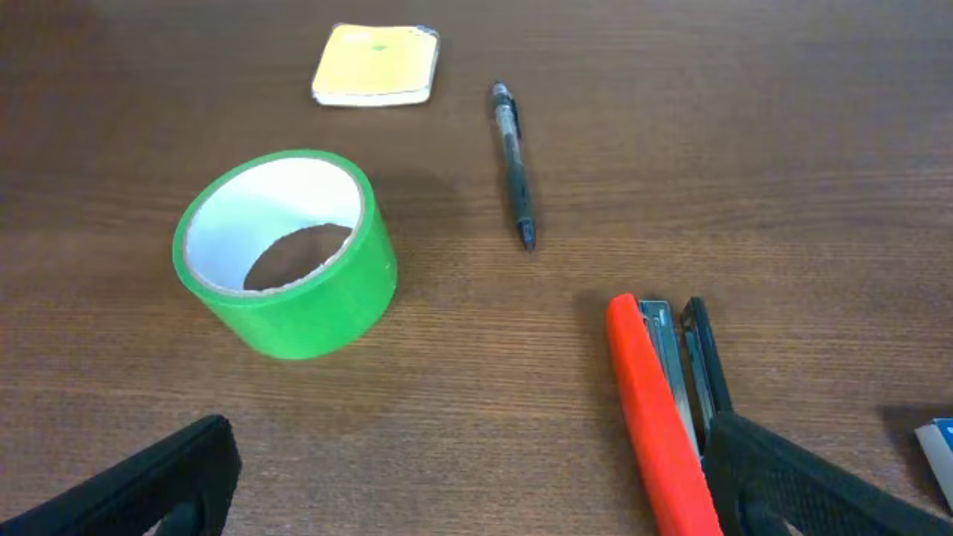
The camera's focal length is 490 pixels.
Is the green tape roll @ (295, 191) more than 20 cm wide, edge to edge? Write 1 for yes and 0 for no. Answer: 0
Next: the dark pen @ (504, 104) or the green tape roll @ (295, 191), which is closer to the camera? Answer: Closer: the green tape roll
